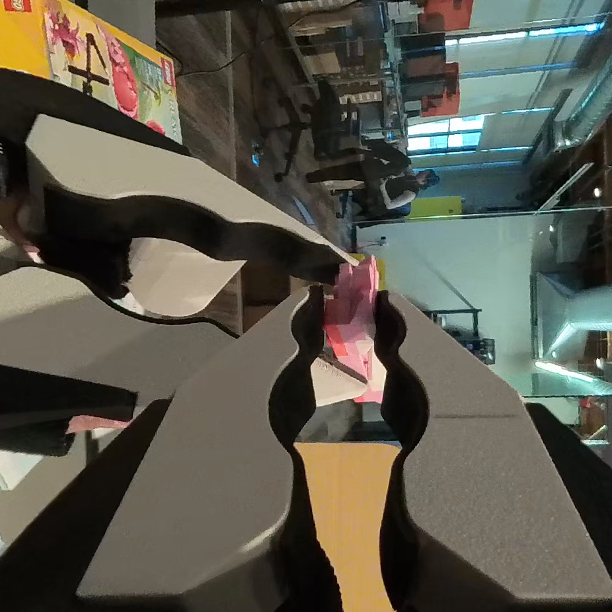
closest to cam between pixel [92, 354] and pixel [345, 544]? Pixel [92, 354].
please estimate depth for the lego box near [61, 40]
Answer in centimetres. 52.1 cm.
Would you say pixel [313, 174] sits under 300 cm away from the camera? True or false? False.
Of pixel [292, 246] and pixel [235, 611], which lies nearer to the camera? Pixel [235, 611].
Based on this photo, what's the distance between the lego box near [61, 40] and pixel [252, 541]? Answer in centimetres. 56.4 cm.
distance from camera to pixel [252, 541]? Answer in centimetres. 6.9 cm.
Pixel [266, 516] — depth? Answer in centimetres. 7.3 cm.
